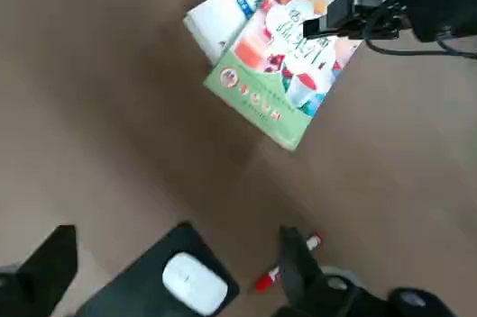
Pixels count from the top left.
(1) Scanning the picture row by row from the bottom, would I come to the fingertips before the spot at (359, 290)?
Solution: No.
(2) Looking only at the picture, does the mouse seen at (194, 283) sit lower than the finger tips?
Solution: Yes.
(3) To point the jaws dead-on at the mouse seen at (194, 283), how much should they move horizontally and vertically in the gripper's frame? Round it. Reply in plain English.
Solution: The in-plane displacement from the gripper axis to the mouse seen at (194, 283) amounts to 1 centimeter left and 24 centimeters down.
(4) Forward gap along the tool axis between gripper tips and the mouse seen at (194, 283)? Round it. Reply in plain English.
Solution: The remaining forward travel before the fingers are even with the mouse seen at (194, 283) is 34 centimeters.
